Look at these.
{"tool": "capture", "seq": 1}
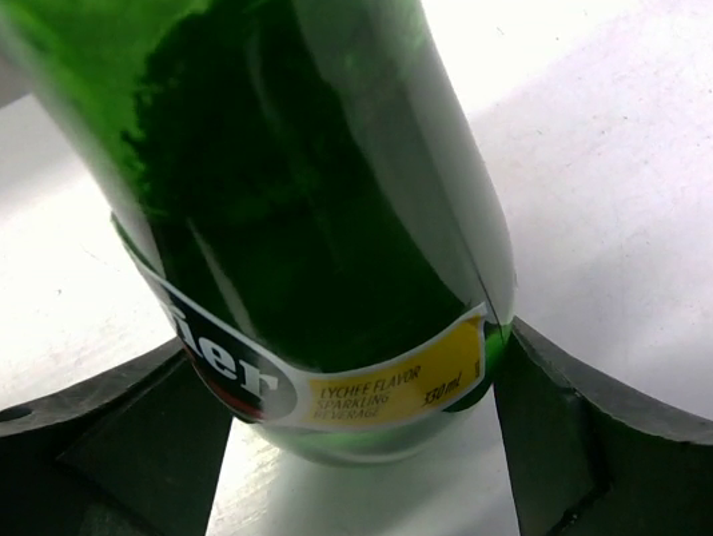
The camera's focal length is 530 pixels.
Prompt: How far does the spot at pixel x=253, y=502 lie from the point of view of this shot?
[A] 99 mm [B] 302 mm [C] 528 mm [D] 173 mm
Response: [D] 173 mm

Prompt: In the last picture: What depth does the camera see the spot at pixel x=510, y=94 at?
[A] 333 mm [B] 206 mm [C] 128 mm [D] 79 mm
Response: [B] 206 mm

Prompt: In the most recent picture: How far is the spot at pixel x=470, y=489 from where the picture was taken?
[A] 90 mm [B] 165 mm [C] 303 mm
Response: [B] 165 mm

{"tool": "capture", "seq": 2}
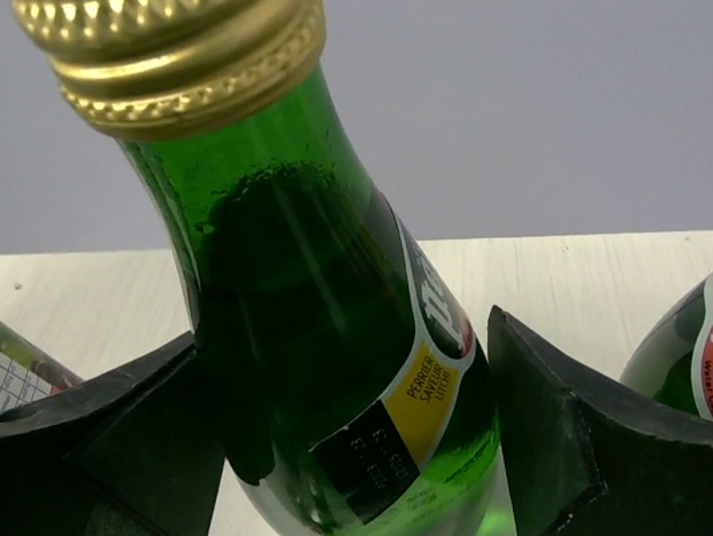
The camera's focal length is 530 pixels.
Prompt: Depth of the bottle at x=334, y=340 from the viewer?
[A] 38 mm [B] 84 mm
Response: [B] 84 mm

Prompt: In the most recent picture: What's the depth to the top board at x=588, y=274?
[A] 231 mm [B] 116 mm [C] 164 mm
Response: [A] 231 mm

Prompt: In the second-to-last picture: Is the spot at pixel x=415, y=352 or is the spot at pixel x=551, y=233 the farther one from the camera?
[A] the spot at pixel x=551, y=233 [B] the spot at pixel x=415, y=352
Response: [A] the spot at pixel x=551, y=233

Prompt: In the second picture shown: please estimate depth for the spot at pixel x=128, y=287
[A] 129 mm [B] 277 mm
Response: [B] 277 mm

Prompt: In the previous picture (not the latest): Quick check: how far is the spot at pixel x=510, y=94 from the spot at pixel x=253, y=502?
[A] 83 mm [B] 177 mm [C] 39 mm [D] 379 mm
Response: [B] 177 mm

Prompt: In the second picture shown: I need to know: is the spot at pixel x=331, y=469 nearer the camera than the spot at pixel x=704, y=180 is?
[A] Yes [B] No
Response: [A] Yes

